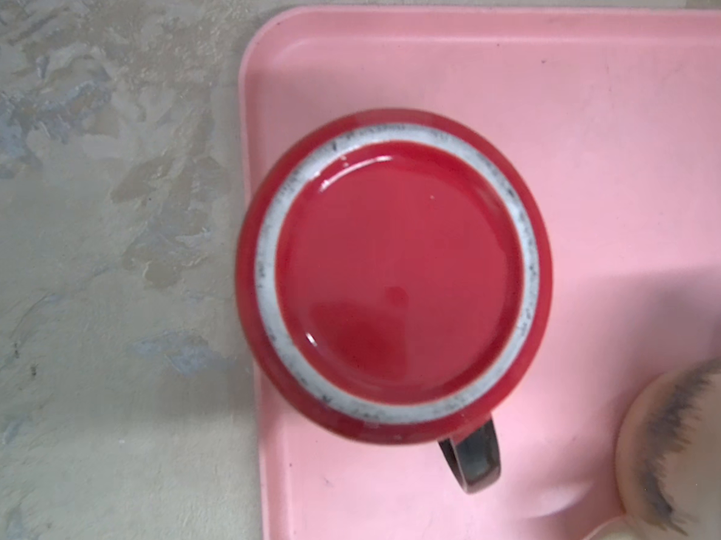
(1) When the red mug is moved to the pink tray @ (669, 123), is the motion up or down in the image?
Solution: Up.
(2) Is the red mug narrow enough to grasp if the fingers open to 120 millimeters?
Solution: Yes.
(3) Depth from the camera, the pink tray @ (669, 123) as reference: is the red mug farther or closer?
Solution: Closer.
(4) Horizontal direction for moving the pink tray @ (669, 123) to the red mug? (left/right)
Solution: Left.
